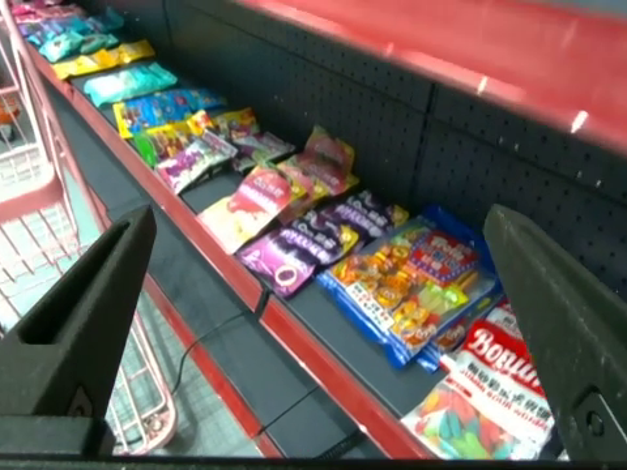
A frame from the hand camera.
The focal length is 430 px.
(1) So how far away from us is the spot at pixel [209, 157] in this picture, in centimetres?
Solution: 79.9 cm from the camera.
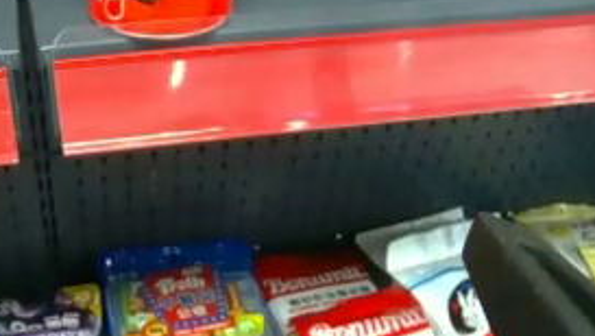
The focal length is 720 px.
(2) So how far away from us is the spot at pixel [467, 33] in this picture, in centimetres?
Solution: 34.4 cm from the camera.
